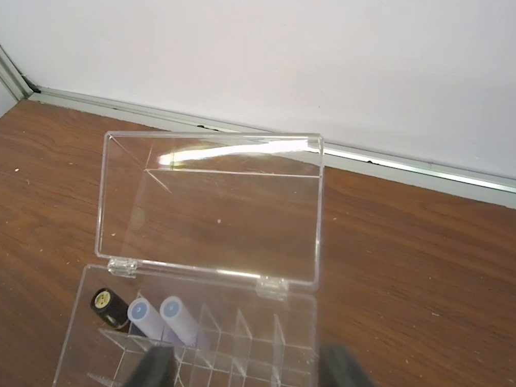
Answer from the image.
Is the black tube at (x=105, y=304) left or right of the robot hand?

left

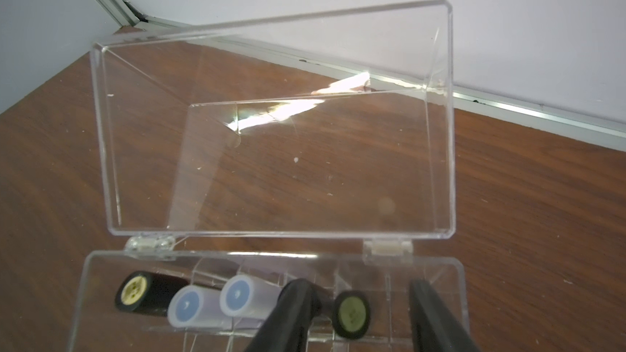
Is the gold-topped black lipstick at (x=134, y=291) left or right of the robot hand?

left

